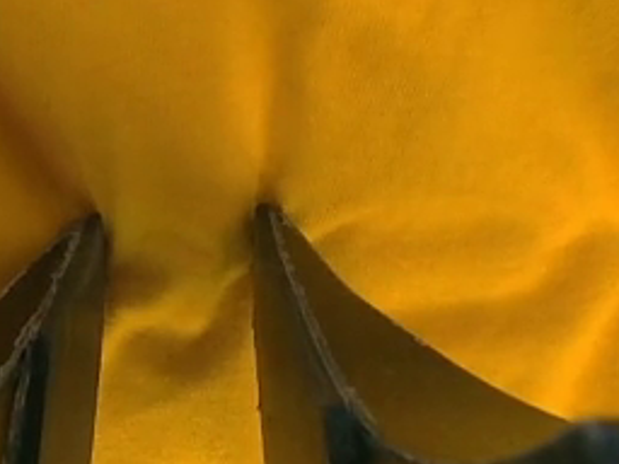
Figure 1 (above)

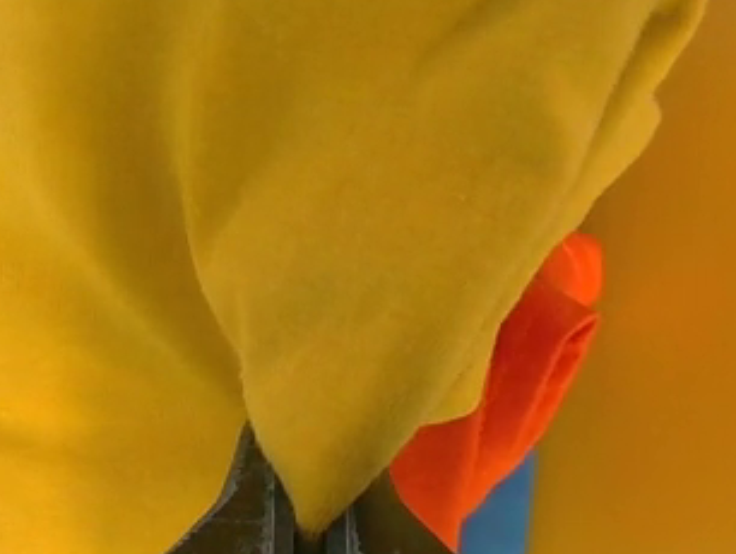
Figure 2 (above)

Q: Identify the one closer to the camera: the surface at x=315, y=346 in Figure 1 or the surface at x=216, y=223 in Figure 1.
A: surface at x=315, y=346 in Figure 1
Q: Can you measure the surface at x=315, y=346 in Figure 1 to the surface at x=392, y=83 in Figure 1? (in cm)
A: 5.4
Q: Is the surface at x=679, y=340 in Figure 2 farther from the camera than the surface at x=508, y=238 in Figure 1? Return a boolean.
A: true
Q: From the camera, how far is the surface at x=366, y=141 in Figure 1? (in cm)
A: 13.9
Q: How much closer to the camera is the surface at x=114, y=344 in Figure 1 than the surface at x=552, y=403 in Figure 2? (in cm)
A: 13.3
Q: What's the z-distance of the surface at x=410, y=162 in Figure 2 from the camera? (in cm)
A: 11.8
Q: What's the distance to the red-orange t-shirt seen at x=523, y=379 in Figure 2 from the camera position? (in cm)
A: 27.3
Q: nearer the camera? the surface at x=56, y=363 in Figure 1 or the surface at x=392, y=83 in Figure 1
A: surface at x=56, y=363 in Figure 1
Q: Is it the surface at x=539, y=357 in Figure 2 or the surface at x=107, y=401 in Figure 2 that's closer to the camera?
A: surface at x=107, y=401 in Figure 2
